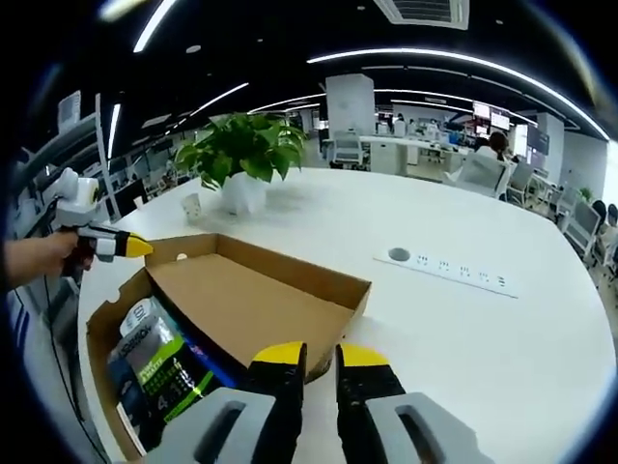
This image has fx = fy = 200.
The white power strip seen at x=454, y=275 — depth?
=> Maybe 29.0 centimeters.
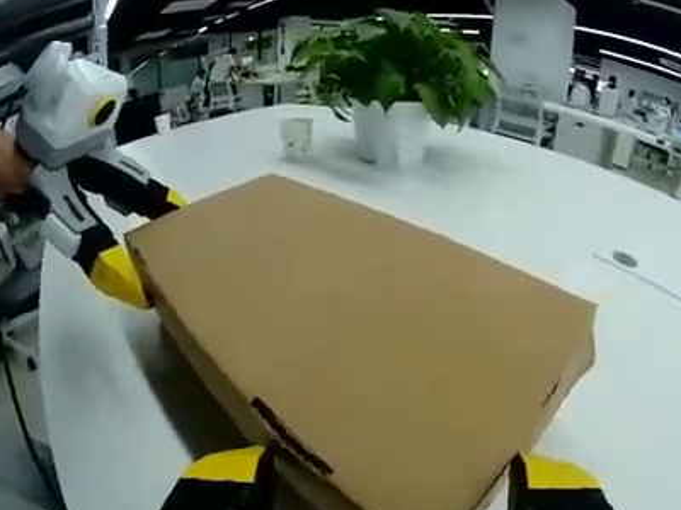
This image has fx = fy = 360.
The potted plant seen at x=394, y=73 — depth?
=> Maybe 50.2 centimeters.
